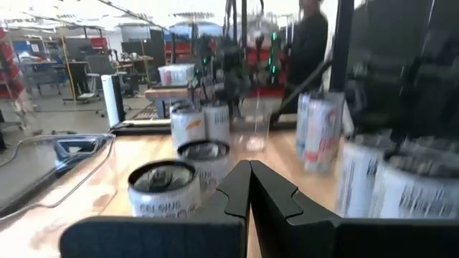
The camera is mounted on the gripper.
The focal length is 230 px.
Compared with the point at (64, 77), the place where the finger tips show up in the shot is lower.
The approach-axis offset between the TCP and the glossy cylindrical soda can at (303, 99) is 0.407 metres.
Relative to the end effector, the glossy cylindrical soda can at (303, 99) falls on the right.
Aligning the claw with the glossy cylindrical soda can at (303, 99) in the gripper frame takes 0.148 metres right and 0.053 metres down.
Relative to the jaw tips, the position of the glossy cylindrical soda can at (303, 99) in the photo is higher.
